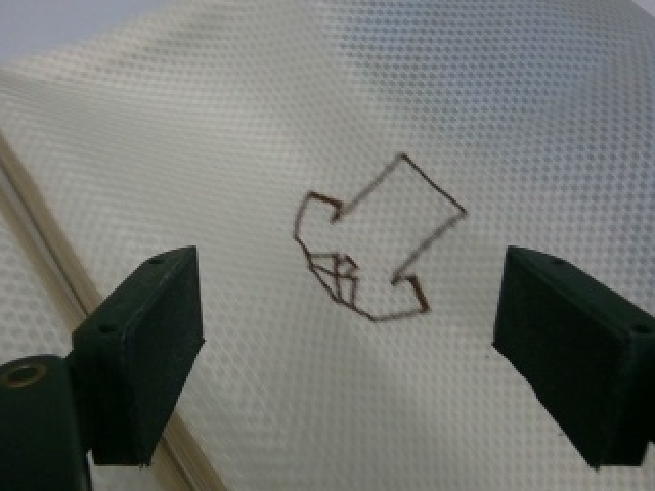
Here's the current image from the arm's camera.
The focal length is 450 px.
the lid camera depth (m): lid not visible
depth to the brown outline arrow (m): 0.172
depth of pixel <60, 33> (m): 0.187
